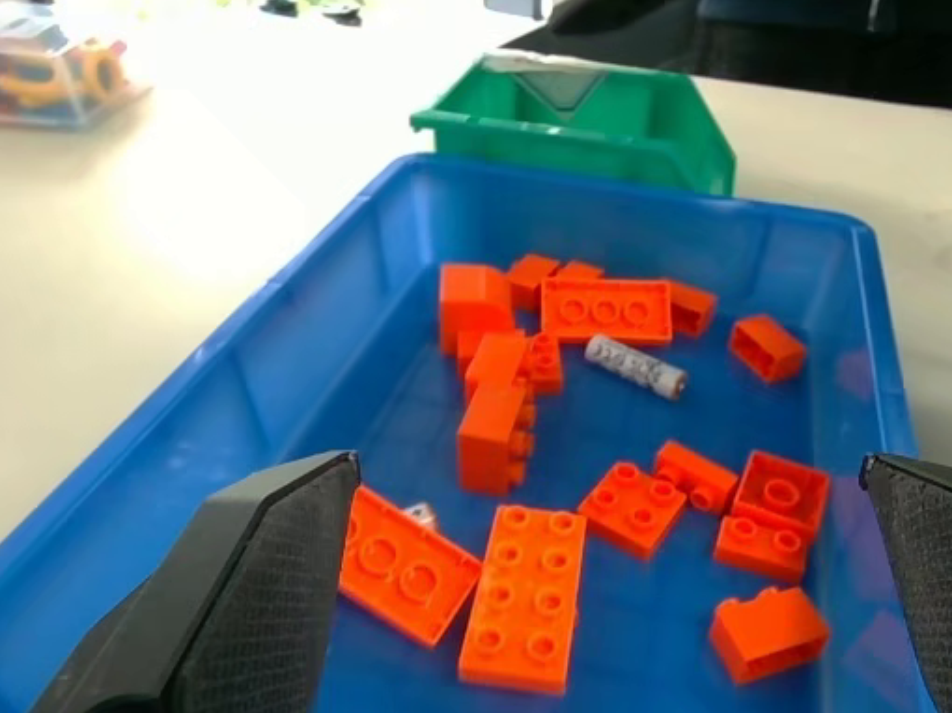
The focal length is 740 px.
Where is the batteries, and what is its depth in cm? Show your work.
Pixel: (637, 368)
Edge pixels: (587, 344), (683, 388)
Size in the image = √((683 − 587)² + (388 − 344)²) = 106 px
Actual size ≈ 4.6 cm
Distance from the camera = focal length × actual size ÷ size in the image = 740 × 4.6 ÷ 106 = 32.1 cm
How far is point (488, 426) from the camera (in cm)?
25.7
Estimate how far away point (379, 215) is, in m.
0.332
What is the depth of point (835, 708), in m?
0.207
